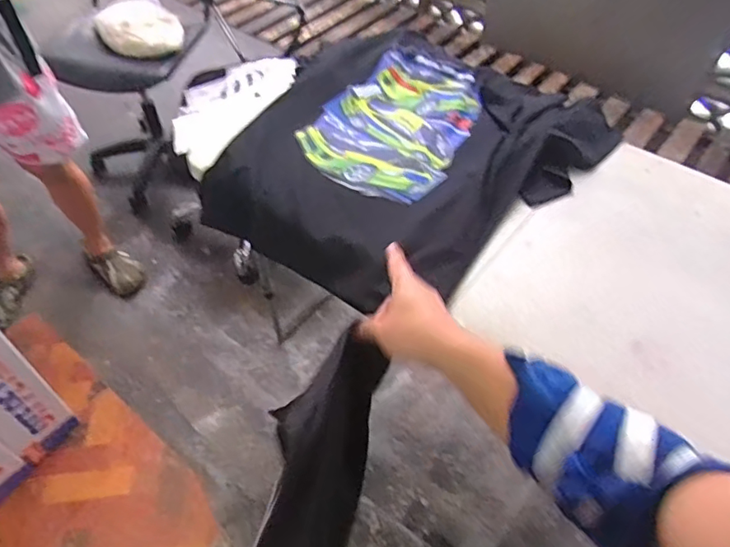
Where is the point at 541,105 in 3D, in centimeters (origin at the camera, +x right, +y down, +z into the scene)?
(35.4, -33.6, 104.9)

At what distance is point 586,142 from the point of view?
104.9 cm

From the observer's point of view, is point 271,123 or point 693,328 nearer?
point 693,328

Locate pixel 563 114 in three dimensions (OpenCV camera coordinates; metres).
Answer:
(0.403, -0.322, 1.061)

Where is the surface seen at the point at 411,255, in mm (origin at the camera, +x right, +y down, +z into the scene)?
(77, -29, 869)

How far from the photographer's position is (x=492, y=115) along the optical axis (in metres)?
1.094

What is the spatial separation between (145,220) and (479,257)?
166.4cm

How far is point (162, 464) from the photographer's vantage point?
1.460 metres

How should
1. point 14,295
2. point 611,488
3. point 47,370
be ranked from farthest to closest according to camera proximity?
1. point 14,295
2. point 47,370
3. point 611,488

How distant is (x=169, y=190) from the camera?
2132 mm

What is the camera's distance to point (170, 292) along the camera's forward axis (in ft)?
6.059

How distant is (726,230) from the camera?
3.061 feet

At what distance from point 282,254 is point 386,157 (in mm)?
297

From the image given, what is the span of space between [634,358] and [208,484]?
3.737ft

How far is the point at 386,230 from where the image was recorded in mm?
886

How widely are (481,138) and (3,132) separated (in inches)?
45.26

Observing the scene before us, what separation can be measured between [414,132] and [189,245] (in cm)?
120.2

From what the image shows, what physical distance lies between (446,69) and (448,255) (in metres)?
0.537

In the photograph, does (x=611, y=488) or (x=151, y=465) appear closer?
(x=611, y=488)

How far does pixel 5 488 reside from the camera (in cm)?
140.0

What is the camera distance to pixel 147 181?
83.69 inches

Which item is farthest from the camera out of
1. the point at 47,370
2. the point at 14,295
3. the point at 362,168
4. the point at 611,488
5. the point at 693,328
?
the point at 14,295

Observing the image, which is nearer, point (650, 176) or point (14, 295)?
point (650, 176)
